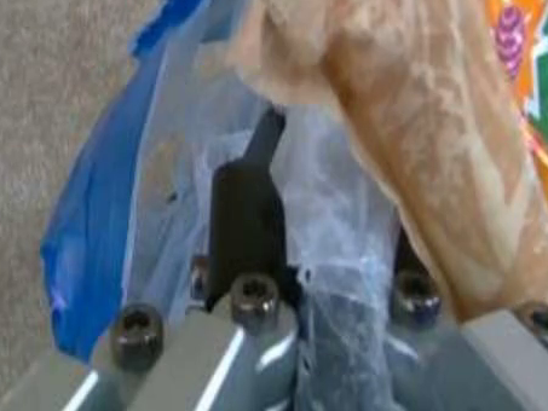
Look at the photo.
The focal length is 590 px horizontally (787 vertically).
Question: Camera distance of the point at 44,64, in centimetres? Answer in JSON.
Answer: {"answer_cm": 41.2}

Question: The point at 30,104 — depth, in centimetres? Answer in JSON.
Answer: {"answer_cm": 40.2}

Question: For this image, determine the depth of the point at 34,230. (in centimetres) Answer in JSON.
Answer: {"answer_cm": 38.7}

Question: Is the point at 52,127 more than 25 cm from where the picture was taken? Answer in JSON.
Answer: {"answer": true}

Question: Straight-line distance, the point at 79,59 to the point at 34,230, in centimetres? Answer in JSON.
Answer: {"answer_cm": 10.2}

Question: What's the z-distance of the point at 27,267 from the camera, in centimetres? Answer in JSON.
Answer: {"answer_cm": 38.1}

